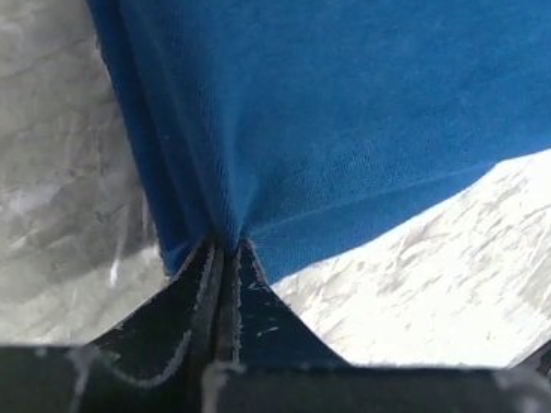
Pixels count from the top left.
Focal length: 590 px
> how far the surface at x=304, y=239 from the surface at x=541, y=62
Around 0.102 m, point to point.
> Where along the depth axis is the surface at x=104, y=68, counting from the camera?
The depth is 0.118 m.
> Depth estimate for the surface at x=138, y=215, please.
0.144 m from the camera.
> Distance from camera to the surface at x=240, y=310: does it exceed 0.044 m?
yes
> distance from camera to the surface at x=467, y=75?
Depth: 0.183 m.
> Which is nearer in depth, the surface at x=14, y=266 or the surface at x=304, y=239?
The closer one is the surface at x=14, y=266.
